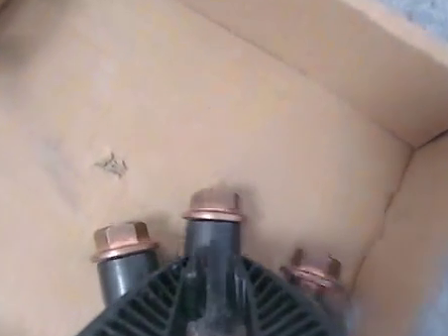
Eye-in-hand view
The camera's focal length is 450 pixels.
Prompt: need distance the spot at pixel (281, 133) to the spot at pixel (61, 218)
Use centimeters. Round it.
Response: Somewhere around 9cm.

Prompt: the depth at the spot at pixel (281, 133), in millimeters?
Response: It's about 176mm away.

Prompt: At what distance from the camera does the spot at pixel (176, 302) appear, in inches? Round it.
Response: Looks like 4in.

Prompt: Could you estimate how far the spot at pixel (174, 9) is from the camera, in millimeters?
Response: I'd say 182mm.

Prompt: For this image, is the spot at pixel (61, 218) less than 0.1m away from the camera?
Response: no

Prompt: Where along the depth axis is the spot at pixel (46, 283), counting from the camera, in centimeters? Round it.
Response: Around 15cm.

